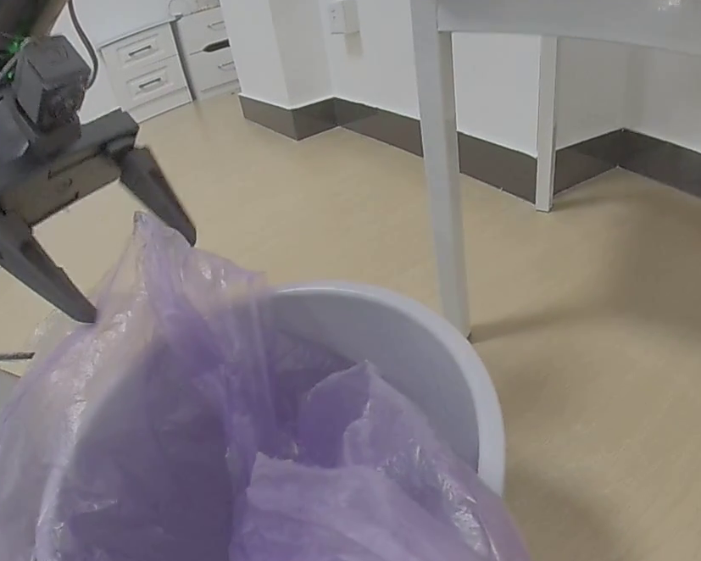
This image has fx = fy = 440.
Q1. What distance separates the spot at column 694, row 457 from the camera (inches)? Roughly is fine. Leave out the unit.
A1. 12

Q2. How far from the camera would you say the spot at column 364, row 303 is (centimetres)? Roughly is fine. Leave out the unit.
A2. 25

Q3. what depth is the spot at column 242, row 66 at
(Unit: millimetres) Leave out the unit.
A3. 1572

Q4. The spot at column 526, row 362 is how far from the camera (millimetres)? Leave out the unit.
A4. 480

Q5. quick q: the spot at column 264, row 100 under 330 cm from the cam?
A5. yes

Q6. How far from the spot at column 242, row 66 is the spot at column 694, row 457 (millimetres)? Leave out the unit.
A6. 1723

